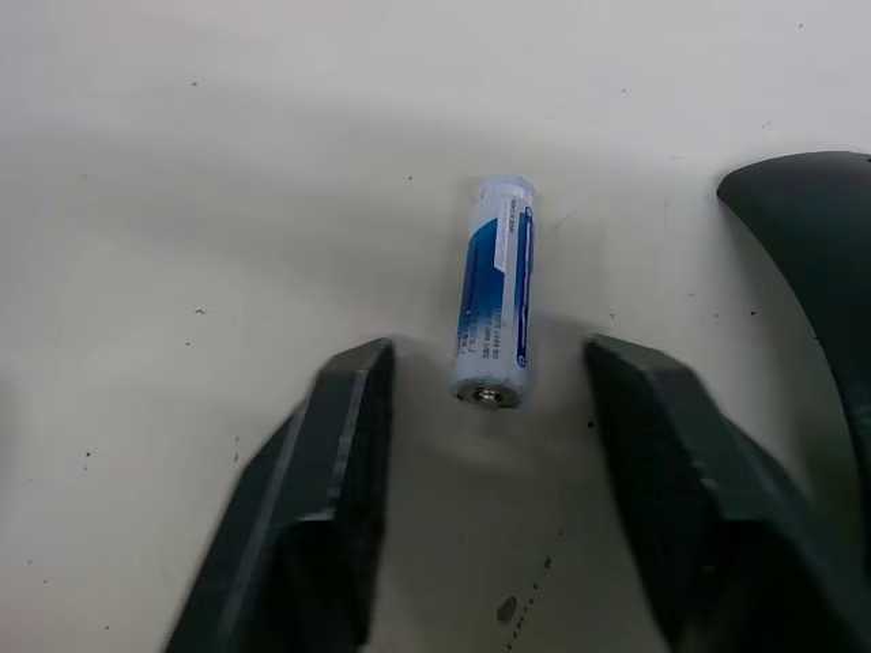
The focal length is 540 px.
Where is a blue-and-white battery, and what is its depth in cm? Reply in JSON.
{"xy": [487, 377], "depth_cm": 9.2}
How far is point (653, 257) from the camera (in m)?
0.121
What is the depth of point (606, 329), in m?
0.111
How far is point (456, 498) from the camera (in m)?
0.093
